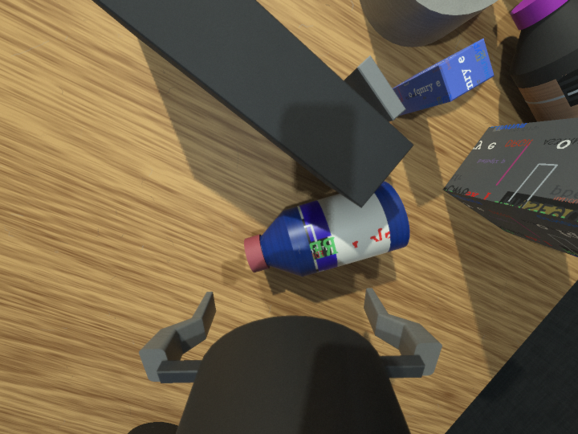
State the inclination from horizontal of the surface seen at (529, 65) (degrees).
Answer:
87 degrees
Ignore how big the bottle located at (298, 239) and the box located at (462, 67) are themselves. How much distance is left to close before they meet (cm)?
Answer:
5.4 centimetres
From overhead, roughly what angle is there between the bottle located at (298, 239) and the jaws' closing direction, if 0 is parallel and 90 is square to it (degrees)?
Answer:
15 degrees
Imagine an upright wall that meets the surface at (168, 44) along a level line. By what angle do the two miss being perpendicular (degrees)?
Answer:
0 degrees
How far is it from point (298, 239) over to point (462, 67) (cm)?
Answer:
14.3 centimetres
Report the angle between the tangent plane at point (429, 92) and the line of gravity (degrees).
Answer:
0 degrees
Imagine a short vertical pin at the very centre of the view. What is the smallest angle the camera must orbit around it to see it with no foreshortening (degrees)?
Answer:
74 degrees
